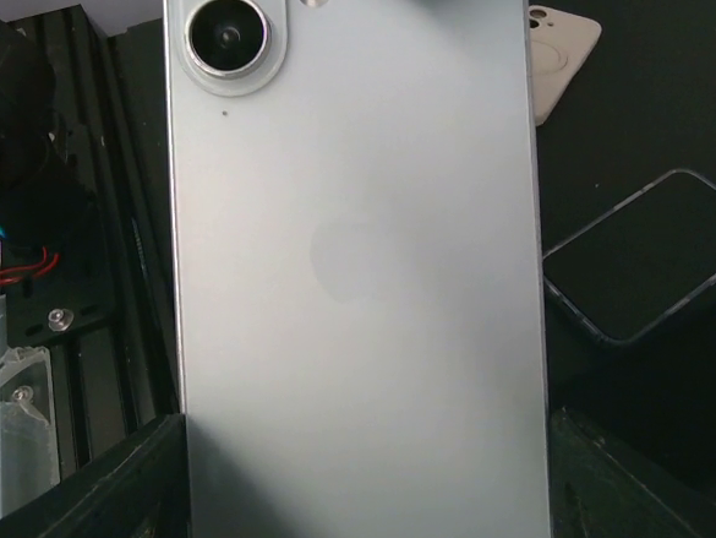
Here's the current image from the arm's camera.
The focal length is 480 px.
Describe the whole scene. A silver phone with a round camera lens fills the middle of the view, with its back facing the camera and dark gripper fingers on either side near the bottom. Behind it on a dark surface are a cream phone case or phone and a dark, flat item with a thin light rim. On the left are dark metal rails, red wires and some bolts.
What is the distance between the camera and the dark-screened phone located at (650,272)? Approximately 30.4 cm.
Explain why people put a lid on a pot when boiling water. A lid traps heat and steam, so the water boils faster and uses less energy.
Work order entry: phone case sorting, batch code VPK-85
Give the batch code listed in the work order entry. The batch code is VPK-85.
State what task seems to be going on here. A gripper seems to be picking up or holding a silver phone above a dark surface.
